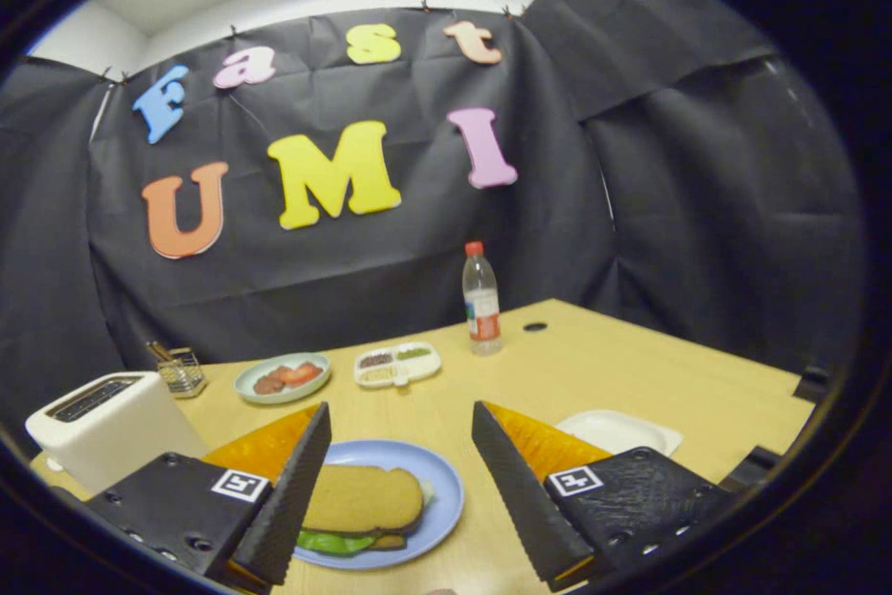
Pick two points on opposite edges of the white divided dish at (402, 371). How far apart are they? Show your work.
Real span ~ 16.5 cm
Opposite edges: (354, 374), (440, 357)
Span in pixels = sqrt((440 - 354)**2 + (374 - 357)**2) = 88 px
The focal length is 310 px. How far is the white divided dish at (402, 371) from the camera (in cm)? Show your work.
Depth = focal length * real span / span in pixels = 310 * 16.5 / 88 = 58.1 cm
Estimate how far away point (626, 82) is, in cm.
60.5
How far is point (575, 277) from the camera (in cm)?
96.4
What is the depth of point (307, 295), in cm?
84.3
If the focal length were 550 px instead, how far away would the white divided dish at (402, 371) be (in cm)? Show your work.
Depth = focal length * real span / span in pixels = 550 * 16.5 / 88 = 103.1 cm
